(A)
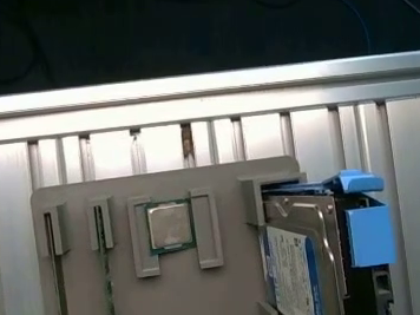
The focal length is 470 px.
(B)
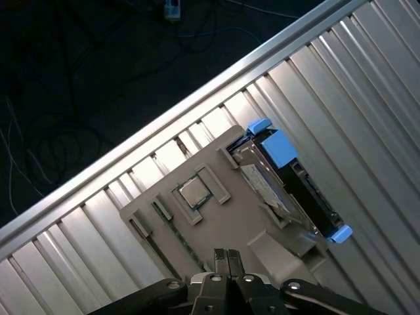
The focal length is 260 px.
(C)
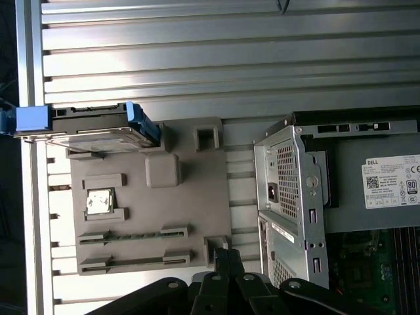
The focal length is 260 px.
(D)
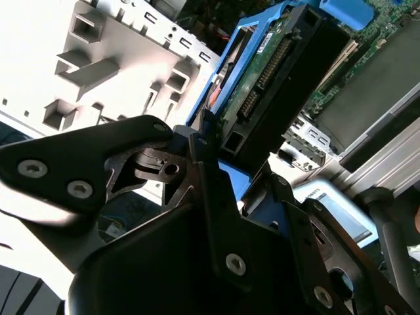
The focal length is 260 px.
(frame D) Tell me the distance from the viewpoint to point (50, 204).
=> 63 millimeters
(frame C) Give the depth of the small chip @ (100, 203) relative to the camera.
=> 352 millimeters
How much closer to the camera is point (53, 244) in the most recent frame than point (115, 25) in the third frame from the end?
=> 1102 millimeters
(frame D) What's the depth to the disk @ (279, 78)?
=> 116 millimeters
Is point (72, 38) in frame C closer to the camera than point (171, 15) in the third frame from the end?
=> yes
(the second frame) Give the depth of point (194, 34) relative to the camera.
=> 1192 millimeters
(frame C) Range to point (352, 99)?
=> 384 millimeters
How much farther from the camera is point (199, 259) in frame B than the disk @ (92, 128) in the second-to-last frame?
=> 133 millimeters
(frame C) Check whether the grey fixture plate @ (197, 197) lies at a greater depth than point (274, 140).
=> yes
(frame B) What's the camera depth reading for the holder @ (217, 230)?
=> 355 millimeters
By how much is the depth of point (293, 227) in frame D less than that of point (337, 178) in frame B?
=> 280 millimeters
